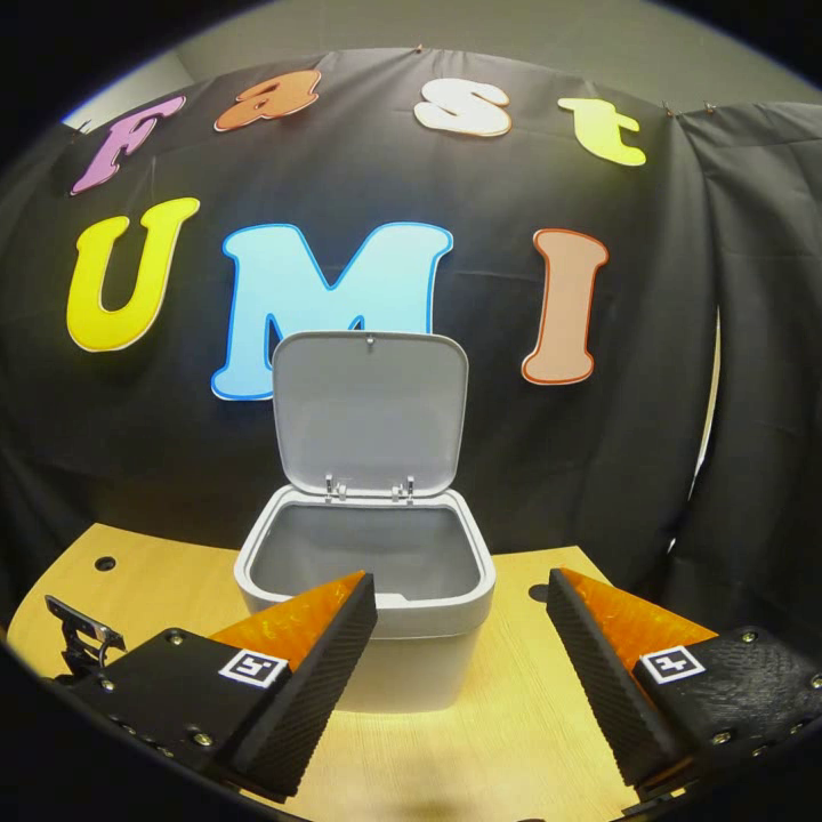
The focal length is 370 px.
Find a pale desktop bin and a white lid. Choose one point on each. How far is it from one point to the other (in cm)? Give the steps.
Pale desktop bin: at (368, 512), depth ≈ 38.6 cm
White lid: at (368, 384), depth ≈ 33.7 cm
Offset in the image plane ≈ 15.5 cm
Depth offset = 38.6 − 33.7 = 4.9 cm
Straight-line distance = √(offset in the image plane² + depth offset²) = √(15.5² + 4.9²) = 16.3 cm
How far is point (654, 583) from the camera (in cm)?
70.8
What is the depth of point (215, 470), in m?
0.50
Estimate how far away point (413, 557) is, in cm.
42.5
